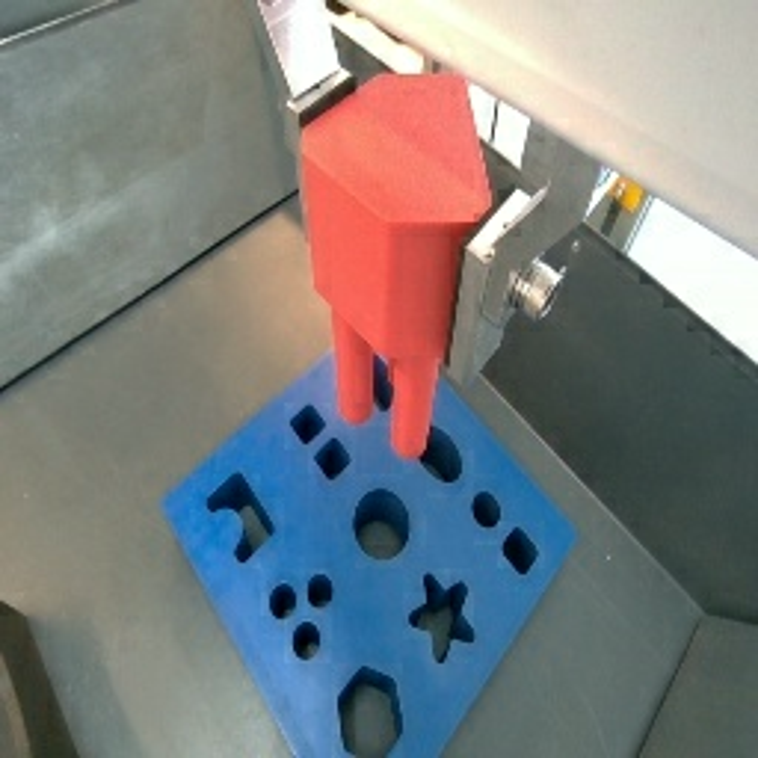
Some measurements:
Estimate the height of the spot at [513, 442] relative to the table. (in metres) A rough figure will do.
Roughly 0.00 m.
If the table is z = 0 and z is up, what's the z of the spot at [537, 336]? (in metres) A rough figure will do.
Roughly 0.07 m.
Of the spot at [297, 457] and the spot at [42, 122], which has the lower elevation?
The spot at [297, 457].
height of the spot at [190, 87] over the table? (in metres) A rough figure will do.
Roughly 0.08 m.
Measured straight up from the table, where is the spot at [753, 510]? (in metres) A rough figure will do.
Roughly 0.09 m.
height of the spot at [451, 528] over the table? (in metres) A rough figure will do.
Roughly 0.05 m.
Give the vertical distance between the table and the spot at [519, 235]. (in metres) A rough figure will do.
Roughly 0.32 m.
